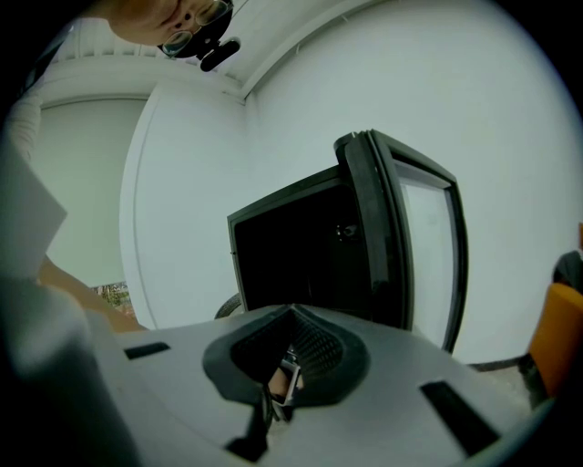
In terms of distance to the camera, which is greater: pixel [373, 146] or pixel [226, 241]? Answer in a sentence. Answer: Pixel [226, 241] is further.
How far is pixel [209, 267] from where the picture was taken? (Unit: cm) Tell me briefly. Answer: About 81.7 cm from the camera.
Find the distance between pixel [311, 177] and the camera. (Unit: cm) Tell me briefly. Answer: Looks like 21.9 cm.
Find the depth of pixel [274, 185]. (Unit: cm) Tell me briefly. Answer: Roughly 103.4 cm from the viewpoint.
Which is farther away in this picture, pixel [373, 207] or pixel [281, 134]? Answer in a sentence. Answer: That would be pixel [281, 134].
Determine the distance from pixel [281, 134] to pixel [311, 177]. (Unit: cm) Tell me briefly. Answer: Roughly 103.2 cm in a straight line.
